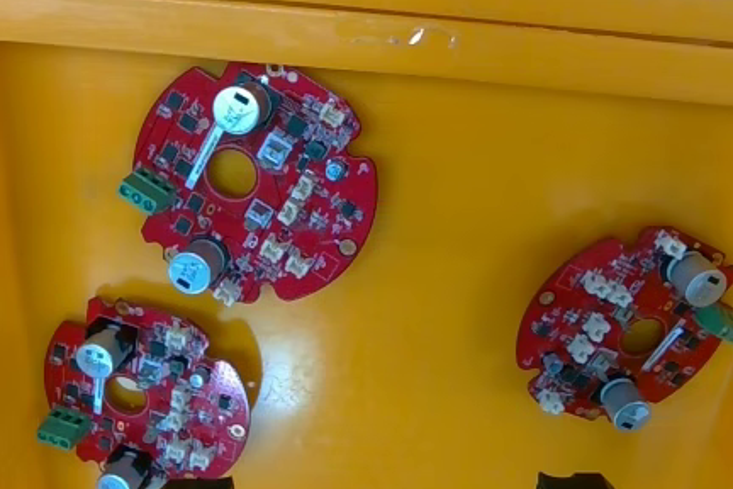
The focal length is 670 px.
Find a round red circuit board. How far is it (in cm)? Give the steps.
Location: (179, 427)
Edges: (45, 362), (248, 422)
Apparent size = √((248 - 45)² + (422 - 362)²) = 212 px
True size ≈ 9.1 cm
Depth = focal length · true size / apparent size = 670 · 9.1 / 212 = 28.8 cm
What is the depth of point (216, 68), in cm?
23.6
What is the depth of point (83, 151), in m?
0.249
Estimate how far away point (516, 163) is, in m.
0.251
